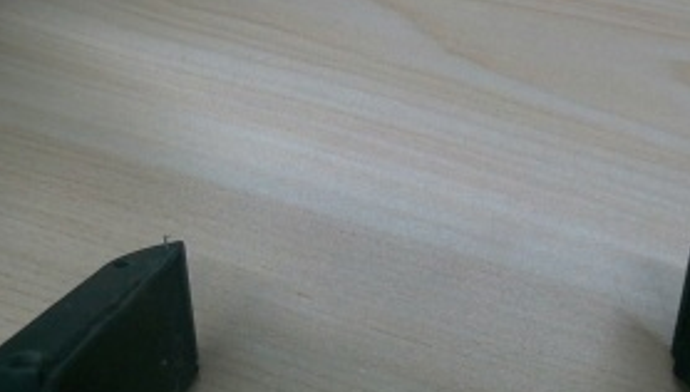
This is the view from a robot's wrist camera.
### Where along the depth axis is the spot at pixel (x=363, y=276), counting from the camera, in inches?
It's about 4.2 inches away.

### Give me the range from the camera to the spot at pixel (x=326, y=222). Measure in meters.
It's about 0.113 meters away.

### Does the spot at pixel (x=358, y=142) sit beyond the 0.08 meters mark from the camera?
yes

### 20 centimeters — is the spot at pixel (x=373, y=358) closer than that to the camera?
yes

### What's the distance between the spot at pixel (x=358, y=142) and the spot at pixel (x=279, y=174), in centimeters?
The distance is about 1.9 centimeters.

